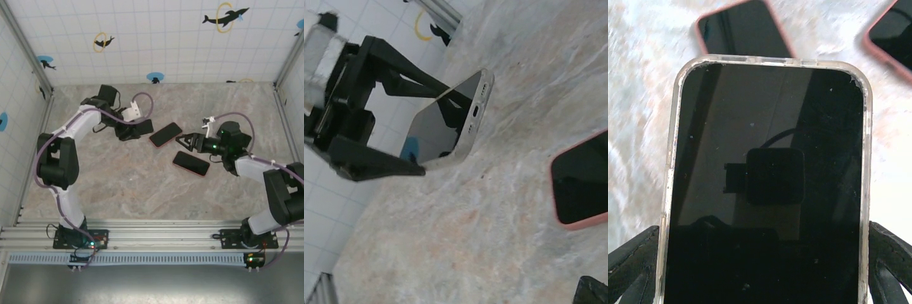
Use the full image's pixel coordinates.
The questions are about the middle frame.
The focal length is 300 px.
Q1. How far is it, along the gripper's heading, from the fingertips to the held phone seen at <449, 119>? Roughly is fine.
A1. 16cm

